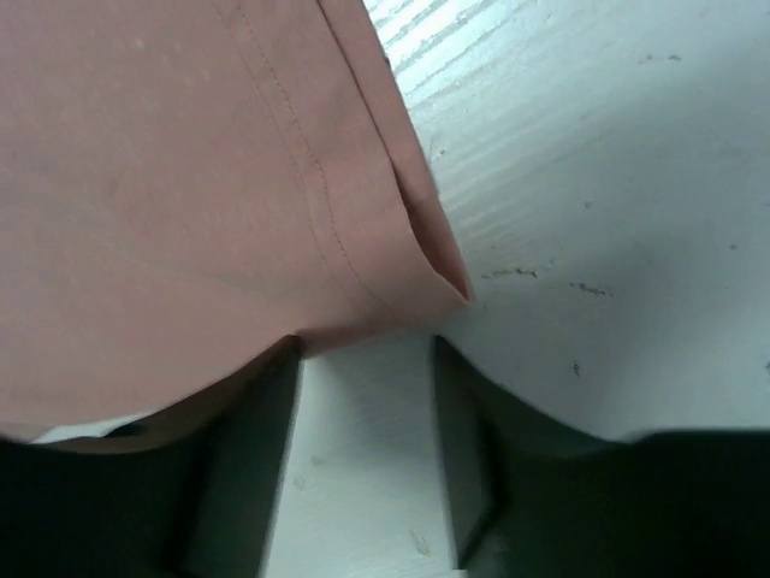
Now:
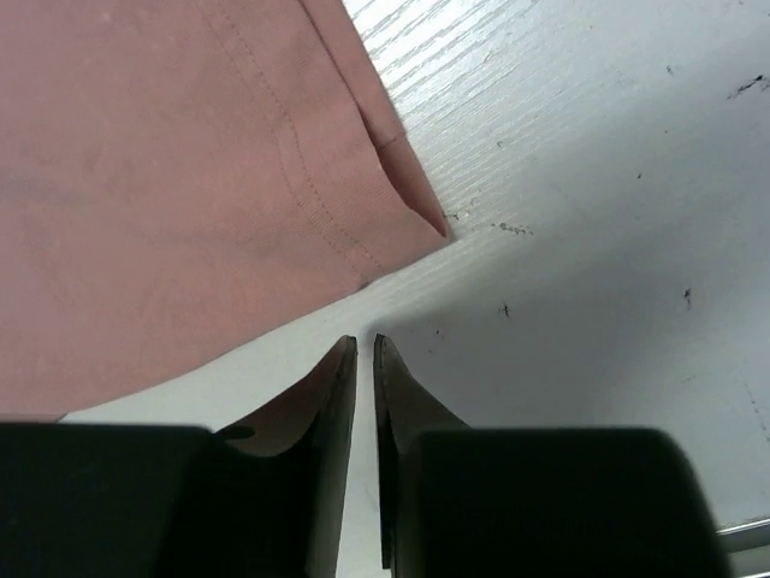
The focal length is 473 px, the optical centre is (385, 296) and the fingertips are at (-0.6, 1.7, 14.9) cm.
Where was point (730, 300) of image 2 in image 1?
out of view
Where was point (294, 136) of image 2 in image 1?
[324, 187]
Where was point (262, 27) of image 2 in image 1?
[302, 75]
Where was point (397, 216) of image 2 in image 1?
[423, 278]
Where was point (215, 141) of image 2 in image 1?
[242, 182]
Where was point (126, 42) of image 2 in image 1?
[158, 72]
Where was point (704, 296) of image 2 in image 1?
out of view
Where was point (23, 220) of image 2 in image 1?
[37, 237]
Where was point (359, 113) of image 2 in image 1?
[392, 171]
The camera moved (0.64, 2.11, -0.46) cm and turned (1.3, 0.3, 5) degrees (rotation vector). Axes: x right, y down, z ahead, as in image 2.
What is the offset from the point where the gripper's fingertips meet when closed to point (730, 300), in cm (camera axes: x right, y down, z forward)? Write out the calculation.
In image 1: out of view, so can't triangulate
Depth: about 13.1 cm
Right of the camera = (x - centre x) * depth / focal length = (730 - 385) * 13.1 / 473 = 9.6 cm
Down from the camera = (y - centre y) * depth / focal length = (300 - 296) * 13.1 / 473 = 0.1 cm
Offset = (right, down, depth) - fingertips = (9.6, 0.1, 13.1) - (-0.6, 1.7, 14.9) = (10.2, -1.6, -1.8) cm
Is that point where the fingertips would close? no
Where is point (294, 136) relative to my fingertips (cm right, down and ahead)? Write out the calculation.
In image 1: (324, 187)
Lens distortion: small
With the camera's turn undone = (324, 187) rotated by (-1.3, -0.3, -5) degrees = (313, 204)
Parallax in y = 204 - 136 = 68 px
Pixels from centre = 204 - 296 = -92 px
Depth = (focal length * move down - pixels from centre * move ahead) / parallax = (473 * 2.11 - (-92) * (-0.46)) / 68 = (998.03 - 42.32) / 68 = 955.71 / 68 = 14.1 cm
Right of the camera = (x - centre x) * depth / focal length = (294 - 385) * 14.1 / 473 = -2.7 cm
Down from the camera = (y - centre y) * depth / focal length = (136 - 296) * 14.1 / 473 = -4.8 cm
Offset = (right, down, depth) - fingertips = (-2.7, -4.8, 14.1) - (-0.6, 1.7, 14.9) = (-2.1, -6.5, -0.8) cm
Is that point where the fingertips would close? no
